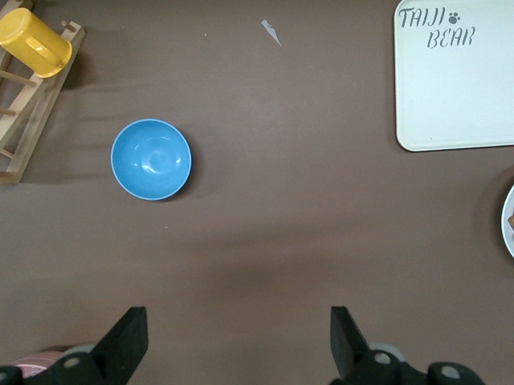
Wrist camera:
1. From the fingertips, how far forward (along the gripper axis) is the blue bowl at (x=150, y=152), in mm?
394 mm
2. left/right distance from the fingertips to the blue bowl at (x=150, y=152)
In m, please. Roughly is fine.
left by 0.18 m
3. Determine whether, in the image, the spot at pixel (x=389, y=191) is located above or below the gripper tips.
above
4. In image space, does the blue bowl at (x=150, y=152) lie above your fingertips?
yes
